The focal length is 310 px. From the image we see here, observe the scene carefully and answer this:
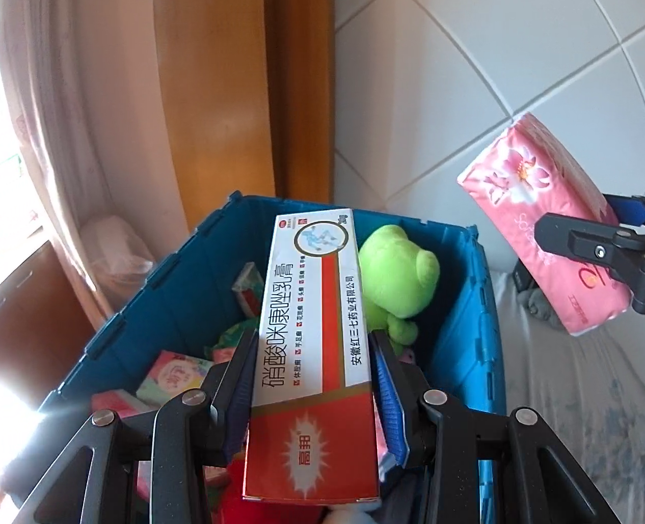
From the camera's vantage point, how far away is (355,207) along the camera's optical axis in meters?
0.865

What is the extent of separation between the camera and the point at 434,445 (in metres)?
0.066

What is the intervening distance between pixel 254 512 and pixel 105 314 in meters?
1.203

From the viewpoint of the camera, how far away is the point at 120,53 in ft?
2.411

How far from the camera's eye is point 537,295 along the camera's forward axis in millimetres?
665

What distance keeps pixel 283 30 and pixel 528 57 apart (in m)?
0.554

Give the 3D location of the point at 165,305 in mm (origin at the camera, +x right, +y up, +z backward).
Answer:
(-196, -55, -356)

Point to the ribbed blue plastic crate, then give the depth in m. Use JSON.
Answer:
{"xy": [467, 310], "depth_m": 0.344}

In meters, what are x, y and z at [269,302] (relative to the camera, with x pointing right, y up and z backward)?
(-0.021, -0.016, -0.124)

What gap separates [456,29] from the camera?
1.665ft

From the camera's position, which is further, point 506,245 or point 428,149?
point 506,245

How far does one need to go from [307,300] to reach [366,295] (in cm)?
30.2

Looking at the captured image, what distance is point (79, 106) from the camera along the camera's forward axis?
82.7 cm

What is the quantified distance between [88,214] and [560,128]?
163.8cm

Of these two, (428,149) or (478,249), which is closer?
(478,249)

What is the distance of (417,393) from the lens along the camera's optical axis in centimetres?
8.3

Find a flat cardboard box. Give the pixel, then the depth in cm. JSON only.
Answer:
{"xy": [317, 340], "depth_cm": 11.0}

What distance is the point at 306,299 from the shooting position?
124 millimetres

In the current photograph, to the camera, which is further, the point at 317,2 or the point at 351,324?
the point at 317,2
